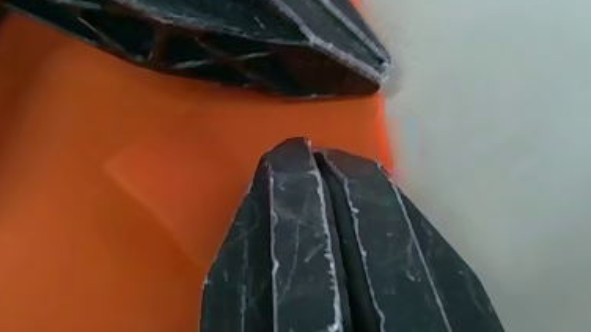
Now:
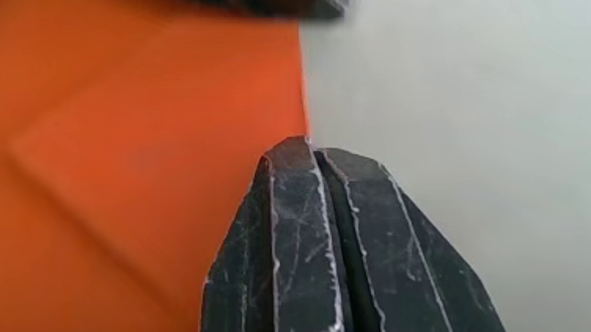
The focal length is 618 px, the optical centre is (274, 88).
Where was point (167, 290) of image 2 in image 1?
out of view
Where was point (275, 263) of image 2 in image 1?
on the gripper
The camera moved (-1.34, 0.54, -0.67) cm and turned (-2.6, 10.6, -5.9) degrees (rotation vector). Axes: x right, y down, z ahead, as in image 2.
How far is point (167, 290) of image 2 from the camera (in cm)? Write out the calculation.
In image 1: out of view, so can't triangulate
Depth by eye ≈ 9.1 cm
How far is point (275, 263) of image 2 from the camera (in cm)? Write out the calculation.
In image 1: it moves with the camera, so can't triangulate
Depth by eye ≈ 6.5 cm
